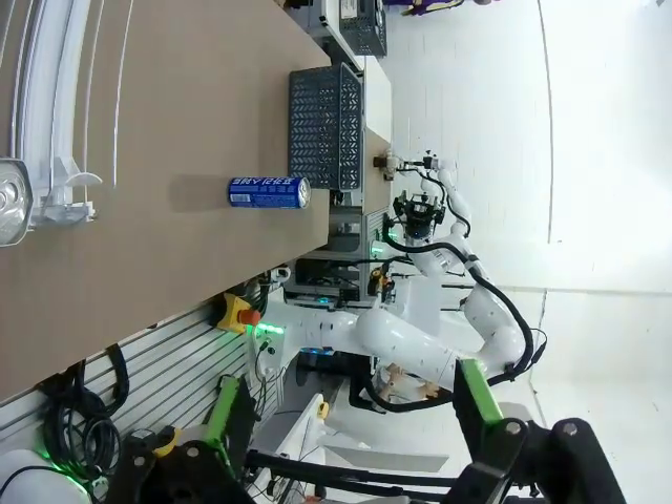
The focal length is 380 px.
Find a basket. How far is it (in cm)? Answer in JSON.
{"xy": [326, 95], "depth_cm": 76.5}
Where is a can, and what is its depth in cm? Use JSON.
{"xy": [248, 191], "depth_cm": 61.0}
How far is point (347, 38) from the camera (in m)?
1.229
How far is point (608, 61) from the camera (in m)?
3.411
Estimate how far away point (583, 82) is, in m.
3.620
